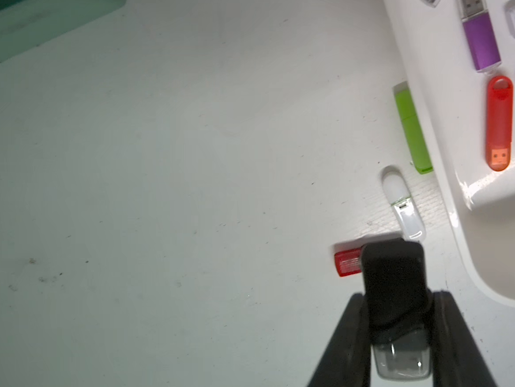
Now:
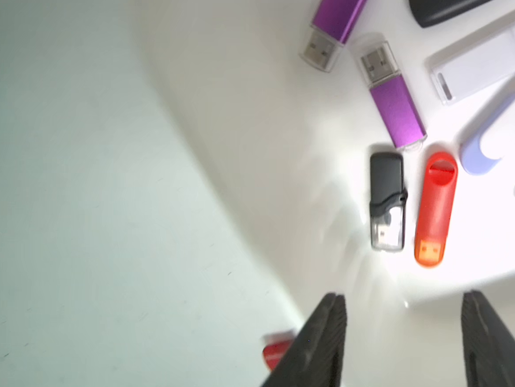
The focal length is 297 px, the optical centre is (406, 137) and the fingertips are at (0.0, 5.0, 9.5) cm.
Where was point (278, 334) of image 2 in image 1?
[347, 242]
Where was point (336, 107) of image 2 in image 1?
[437, 36]
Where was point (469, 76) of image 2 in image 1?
out of view
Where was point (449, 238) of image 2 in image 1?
[512, 146]
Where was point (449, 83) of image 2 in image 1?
out of view
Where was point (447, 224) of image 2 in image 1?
[509, 134]
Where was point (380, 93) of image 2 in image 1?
[470, 26]
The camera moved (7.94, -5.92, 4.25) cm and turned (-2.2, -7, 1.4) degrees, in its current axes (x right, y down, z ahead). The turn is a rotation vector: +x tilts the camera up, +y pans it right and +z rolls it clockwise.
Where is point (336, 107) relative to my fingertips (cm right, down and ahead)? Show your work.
Same point in image 1: (437, 36)
Lens distortion: small
With the camera's turn undone = (437, 36) rotated by (2.2, 7, -1.4) degrees = (472, 20)
Disparity in x = 472 - 336 = 136 px
Pixels from centre = 472 - 406 = 66 px
Depth = (focal length × move right - pixels from centre × move ahead) / disparity = (297 × 7.94 - 66 × 4.25) / 136 = (2358.18 - 280.5) / 136 = 2077.68 / 136 = 15.3 cm
Right of the camera = (x - centre x) × depth / focal length = (336 - 406) × 15.3 / 297 = -3.6 cm
Down from the camera = (y - centre y) × depth / focal length = (107 - 137) × 15.3 / 297 = -1.5 cm
Offset = (right, down, depth) - fingertips = (-3.6, -1.5, 15.3) - (0.0, 5.0, 9.5) = (-3.6, -6.5, 5.8) cm
Would the fingertips close on that exact spot? no
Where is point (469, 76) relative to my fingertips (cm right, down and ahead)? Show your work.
Same point in image 1: out of view, so can't triangulate
Estimated depth ≈ 14.0 cm
Right of the camera ≈ 2.9 cm
Down from the camera ≈ -2.7 cm
Offset = (right, down, depth) - fingertips = (2.9, -2.7, 14.0) - (0.0, 5.0, 9.5) = (2.9, -7.7, 4.5) cm
Would the fingertips close on that exact spot? no
